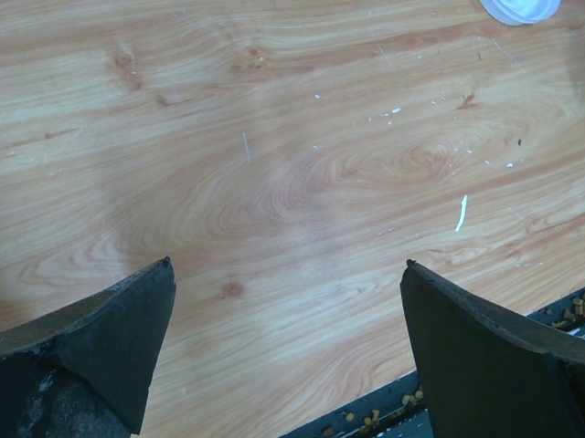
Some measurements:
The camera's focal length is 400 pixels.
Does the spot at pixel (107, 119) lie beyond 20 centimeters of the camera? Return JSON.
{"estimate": true}
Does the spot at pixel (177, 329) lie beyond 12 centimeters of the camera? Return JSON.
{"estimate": true}
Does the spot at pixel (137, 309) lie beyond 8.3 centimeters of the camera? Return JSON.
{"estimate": true}
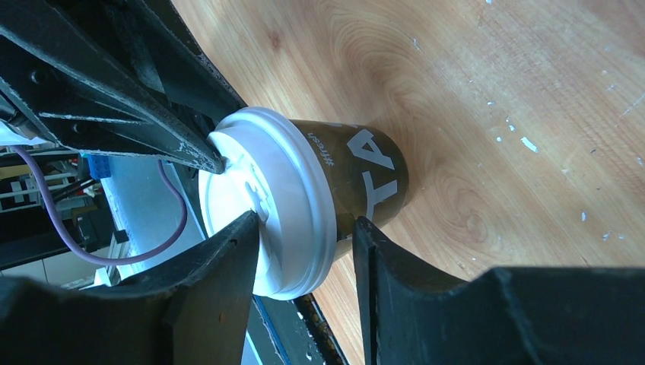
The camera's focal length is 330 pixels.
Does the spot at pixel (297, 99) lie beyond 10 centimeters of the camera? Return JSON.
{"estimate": true}
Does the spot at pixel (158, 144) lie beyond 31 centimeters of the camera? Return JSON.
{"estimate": false}
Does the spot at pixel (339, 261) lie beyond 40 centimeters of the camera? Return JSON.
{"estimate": false}
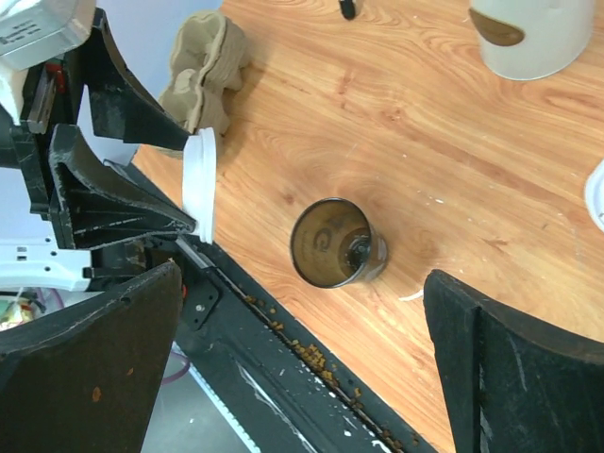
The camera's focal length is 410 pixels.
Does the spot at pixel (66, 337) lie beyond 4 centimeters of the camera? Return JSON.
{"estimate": true}
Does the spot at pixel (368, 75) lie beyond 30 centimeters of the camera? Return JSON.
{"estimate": true}
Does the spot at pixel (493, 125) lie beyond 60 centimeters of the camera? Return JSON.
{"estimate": false}
